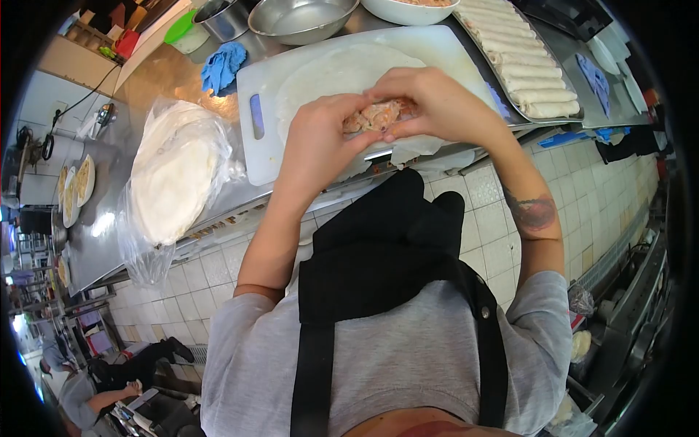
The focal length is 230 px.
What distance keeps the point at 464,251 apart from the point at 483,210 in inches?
10.45

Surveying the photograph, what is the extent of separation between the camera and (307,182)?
21.2 centimetres

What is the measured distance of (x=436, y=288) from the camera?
0.218 meters

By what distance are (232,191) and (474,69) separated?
414 millimetres

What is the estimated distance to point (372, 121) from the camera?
0.238 m

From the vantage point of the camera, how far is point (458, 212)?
0.635 meters

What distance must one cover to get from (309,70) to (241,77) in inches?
4.39

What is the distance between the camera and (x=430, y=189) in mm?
1074

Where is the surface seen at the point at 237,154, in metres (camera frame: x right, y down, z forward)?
(-0.151, -0.106, 0.289)

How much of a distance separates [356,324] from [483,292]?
0.149m

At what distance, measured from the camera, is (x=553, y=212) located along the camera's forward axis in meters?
0.195

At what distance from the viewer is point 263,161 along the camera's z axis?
0.877 feet

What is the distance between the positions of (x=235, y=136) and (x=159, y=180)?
0.177 m

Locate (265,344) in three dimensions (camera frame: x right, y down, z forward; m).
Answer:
(-0.070, 0.108, 0.178)

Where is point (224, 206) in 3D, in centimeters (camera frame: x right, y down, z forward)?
(-17.6, -3.2, 30.6)

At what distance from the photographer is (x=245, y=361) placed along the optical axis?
0.538 ft

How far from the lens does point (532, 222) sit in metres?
0.212
